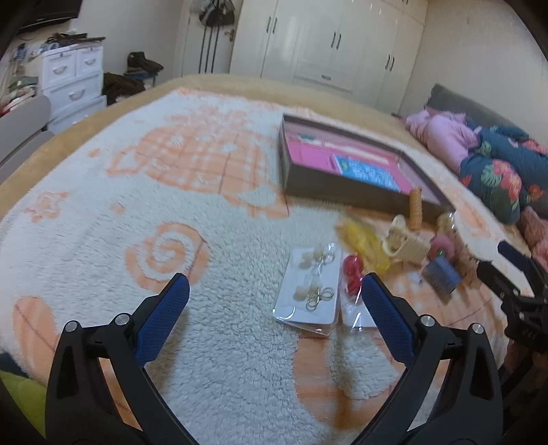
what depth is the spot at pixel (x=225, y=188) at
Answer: 22.2 cm.
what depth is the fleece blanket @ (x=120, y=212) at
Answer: 16.0 cm.
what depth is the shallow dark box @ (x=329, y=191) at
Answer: 23.8 cm.
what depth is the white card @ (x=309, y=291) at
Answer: 13.4 cm.
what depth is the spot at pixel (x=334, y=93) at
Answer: 230.0 cm.
